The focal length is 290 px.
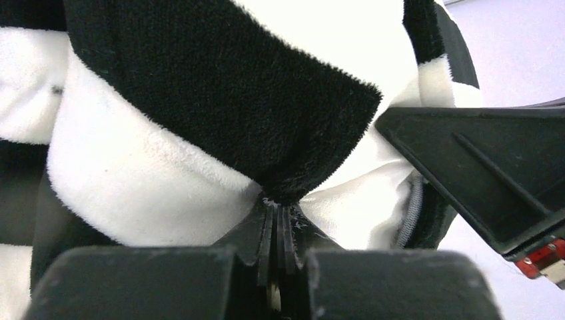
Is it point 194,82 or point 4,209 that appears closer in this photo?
point 194,82

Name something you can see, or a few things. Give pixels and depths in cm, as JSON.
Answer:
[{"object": "grey zipper", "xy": [413, 200], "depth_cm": 15.7}]

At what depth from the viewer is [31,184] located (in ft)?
0.435

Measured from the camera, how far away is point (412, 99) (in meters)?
0.144

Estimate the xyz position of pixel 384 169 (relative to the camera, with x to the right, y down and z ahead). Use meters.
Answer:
(0.053, 0.003, 0.150)

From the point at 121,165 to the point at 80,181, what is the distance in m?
0.020

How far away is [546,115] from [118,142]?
17.5 cm

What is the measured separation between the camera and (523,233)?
0.117m

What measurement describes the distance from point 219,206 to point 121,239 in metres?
0.045

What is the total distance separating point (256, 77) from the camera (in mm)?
112

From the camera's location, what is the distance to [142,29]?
0.105 m

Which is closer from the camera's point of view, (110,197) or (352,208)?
(110,197)

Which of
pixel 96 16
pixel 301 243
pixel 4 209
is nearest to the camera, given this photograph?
pixel 301 243

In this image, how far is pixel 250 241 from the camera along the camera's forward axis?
0.269 feet

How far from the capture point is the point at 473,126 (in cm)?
12.9

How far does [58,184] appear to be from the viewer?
120 mm

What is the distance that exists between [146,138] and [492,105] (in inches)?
31.17

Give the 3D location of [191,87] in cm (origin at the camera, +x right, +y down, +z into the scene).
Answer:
(-3.6, -3.0, 11.1)
